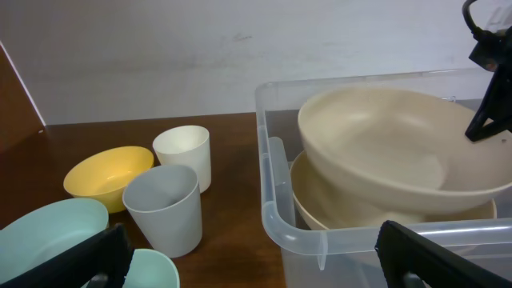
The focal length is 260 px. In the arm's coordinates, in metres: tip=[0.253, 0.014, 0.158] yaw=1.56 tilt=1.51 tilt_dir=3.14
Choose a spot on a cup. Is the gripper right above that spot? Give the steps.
Cup: at (161, 195)
Where the gripper would land: below the image
Gap right in the image: about -0.118 m
Gap up in the image: about 0.164 m
Image right, in the arm's axes = (cos(yaw), sin(yaw)) = (cos(1.56), sin(1.56)) = (0.011, 1.000)
Image up, in the arm's axes = (-sin(yaw), cos(yaw)) = (-1.000, 0.011)
Move = gap right * image right + gap up * image up = -0.118 * (0.011, 1.000) + 0.164 * (-1.000, 0.011) = (-0.165, -0.116) m
Goal = tip + move = (0.253, 0.014) + (-0.165, -0.116) = (0.088, -0.102) m
Distance to move = sqrt((-0.165)^2 + (-0.116)^2) = 0.202 m
Lined up (within 0.02 m)? 0.202 >= 0.02, so no
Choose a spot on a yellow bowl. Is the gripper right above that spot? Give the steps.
Yellow bowl: at (97, 180)
Where the gripper would land: below the image
Gap right in the image: about -0.257 m
Gap up in the image: about 0.251 m
Image right, in the arm's axes = (cos(yaw), sin(yaw)) = (cos(1.56), sin(1.56)) = (0.011, 1.000)
Image up, in the arm's axes = (-sin(yaw), cos(yaw)) = (-1.000, 0.011)
Move = gap right * image right + gap up * image up = -0.257 * (0.011, 1.000) + 0.251 * (-1.000, 0.011) = (-0.254, -0.254) m
Goal = tip + move = (0.253, 0.014) + (-0.254, -0.254) = (-0.001, -0.240) m
Distance to move = sqrt((-0.254)^2 + (-0.254)^2) = 0.359 m
Lined up (within 0.02 m)? 0.359 >= 0.02, so no
